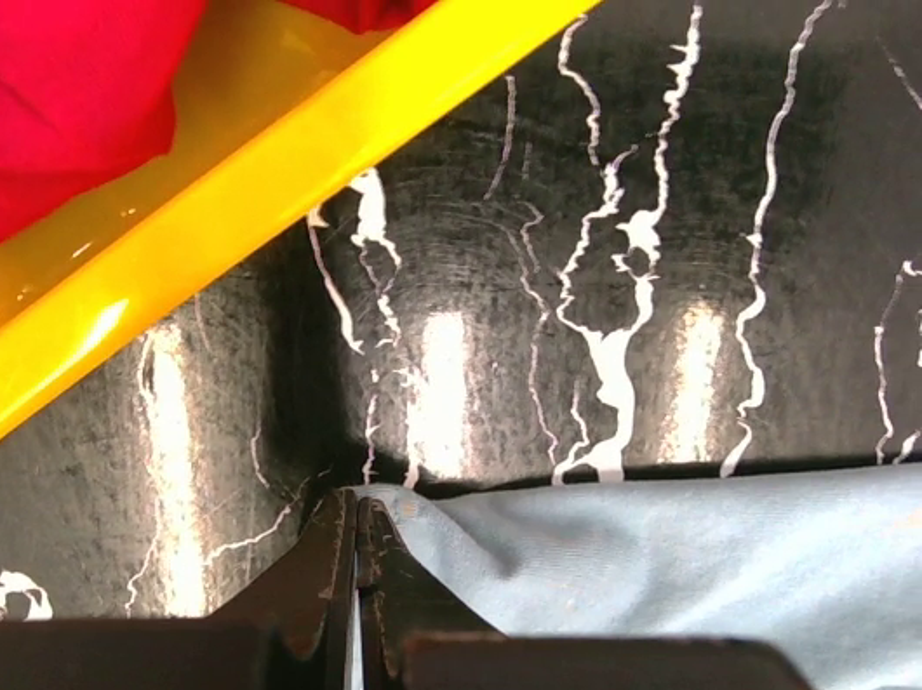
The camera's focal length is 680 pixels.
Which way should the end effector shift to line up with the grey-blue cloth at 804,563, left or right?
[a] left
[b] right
b

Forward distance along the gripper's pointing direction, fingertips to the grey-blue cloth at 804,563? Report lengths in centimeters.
0.8 centimeters

